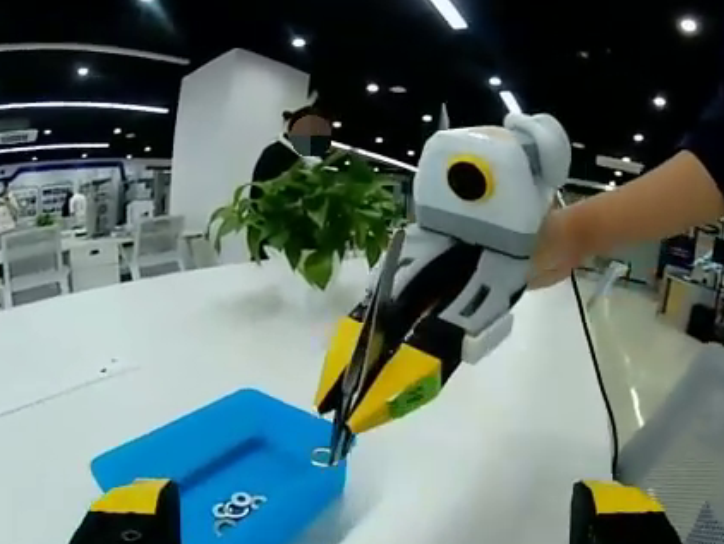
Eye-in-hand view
(1) The green leafy potted plant at (314,217) is less than 0.42 m from camera, true? (Y/N)
Solution: N.
(2) How much distance separates the camera from pixel (325,201)?
Solution: About 0.6 m.
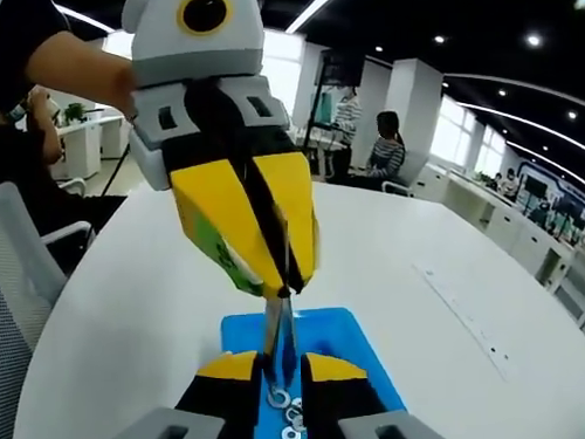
(3) The tweezers at (282,329) is less than 0.15 m from camera, true? (Y/N)
Solution: Y.
(4) How much distance separates the camera from pixel (461,146)?
Solution: About 4.6 m.
